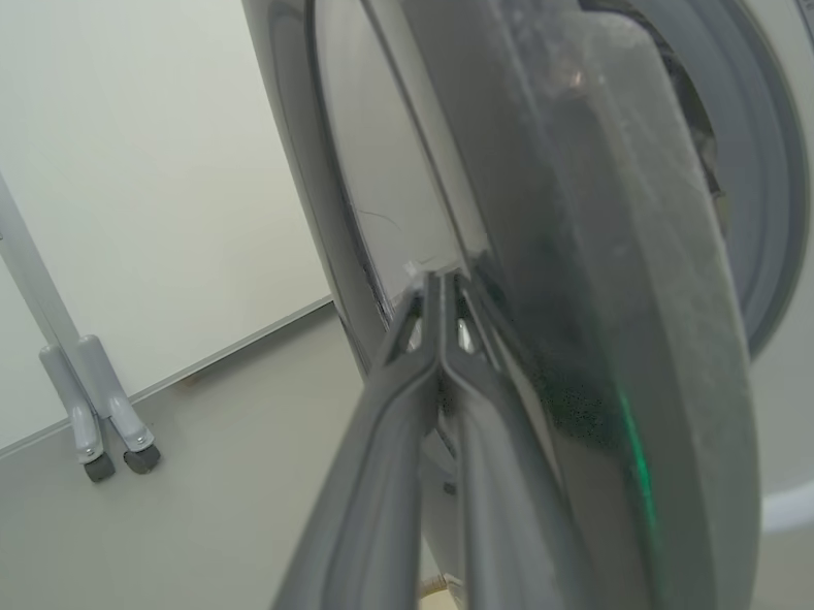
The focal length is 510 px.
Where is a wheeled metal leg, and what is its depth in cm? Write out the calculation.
Pixel: (143, 454)
Edge pixels: (81, 338), (150, 471)
Size in the image = sqrt((150 - 81)^2 + (471 - 338)^2) = 150 px
Actual size: about 28.2 cm
Depth = focal length * actual size / size in the image = 510 * 28.2 / 150 = 95.9 cm
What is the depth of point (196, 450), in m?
0.959
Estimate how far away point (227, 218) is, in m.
1.091
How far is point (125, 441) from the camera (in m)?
0.956
